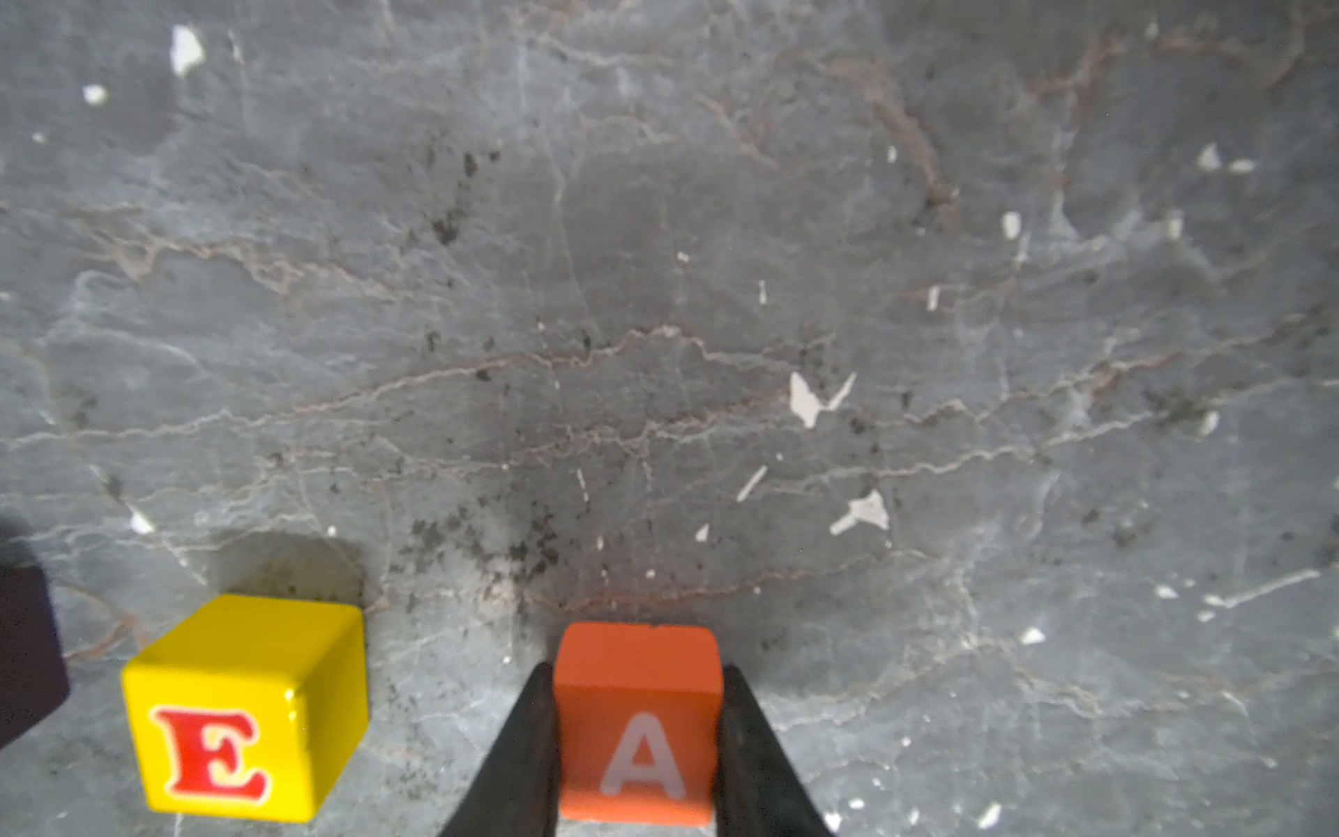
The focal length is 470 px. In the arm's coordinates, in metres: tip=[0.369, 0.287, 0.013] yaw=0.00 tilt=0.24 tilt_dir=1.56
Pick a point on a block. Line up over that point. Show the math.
Block: pixel (637, 724)
Where the gripper would land: (648, 686)
Gap right in the picture ≈ -0.002 m
Gap up in the picture ≈ 0.003 m
Picture right, in the arm's axes = (cos(yaw), sin(yaw)) = (cos(0.00), sin(0.00)) = (1.000, 0.000)
Picture up, in the arm's axes = (-sin(yaw), cos(yaw)) = (0.000, 1.000)
Move = gap right × picture right + gap up × picture up = -0.002 × (1.000, 0.000) + 0.003 × (0.000, 1.000) = (-0.002, 0.003) m
Target = tip + move = (0.369, 0.287) + (-0.002, 0.003) = (0.367, 0.290) m
Length of the move = √((-0.002)² + 0.003²) = 0.004 m
Lined up before the move (within 0.02 m)? 0.004 < 0.02, so yes
